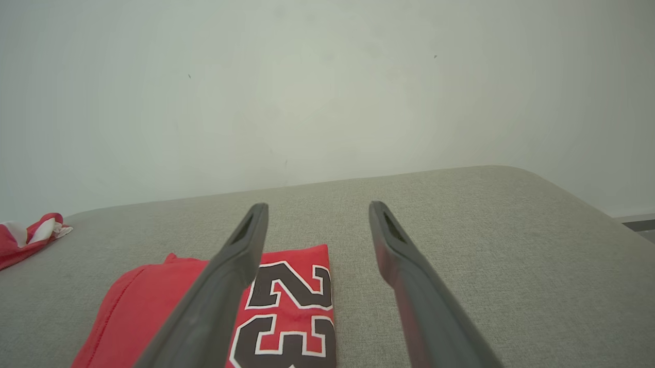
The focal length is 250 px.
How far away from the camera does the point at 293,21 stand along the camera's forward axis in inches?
21.12

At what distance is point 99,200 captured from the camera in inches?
29.82

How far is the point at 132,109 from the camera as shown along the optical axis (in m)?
0.635

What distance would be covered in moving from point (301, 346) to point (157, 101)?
0.685 metres

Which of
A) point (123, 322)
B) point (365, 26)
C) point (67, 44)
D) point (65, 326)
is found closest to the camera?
point (123, 322)

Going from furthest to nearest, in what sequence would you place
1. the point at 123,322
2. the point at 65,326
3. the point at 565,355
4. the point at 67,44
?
the point at 67,44 > the point at 65,326 > the point at 123,322 > the point at 565,355

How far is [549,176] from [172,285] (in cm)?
83.2

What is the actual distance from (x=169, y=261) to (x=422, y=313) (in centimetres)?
33.0

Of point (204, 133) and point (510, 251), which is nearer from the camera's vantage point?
point (510, 251)

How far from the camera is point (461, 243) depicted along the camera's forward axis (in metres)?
0.286

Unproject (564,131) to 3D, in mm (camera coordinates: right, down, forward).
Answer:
(570, -127, 589)

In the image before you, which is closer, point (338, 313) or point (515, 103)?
point (338, 313)

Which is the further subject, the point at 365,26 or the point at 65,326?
the point at 365,26

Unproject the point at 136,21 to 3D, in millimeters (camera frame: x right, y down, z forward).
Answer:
(-438, -374, 554)

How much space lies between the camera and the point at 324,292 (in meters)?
0.219

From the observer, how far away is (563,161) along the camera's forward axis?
2.032ft

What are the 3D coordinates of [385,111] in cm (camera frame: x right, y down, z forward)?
(13.7, -17.1, 60.0)

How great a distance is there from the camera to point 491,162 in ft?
2.080

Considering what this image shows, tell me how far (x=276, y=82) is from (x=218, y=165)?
277 mm

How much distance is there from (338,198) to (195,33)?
50.4 cm

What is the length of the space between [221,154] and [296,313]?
1.852 feet

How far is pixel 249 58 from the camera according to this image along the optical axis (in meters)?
0.571

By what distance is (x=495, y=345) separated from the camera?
18.9cm
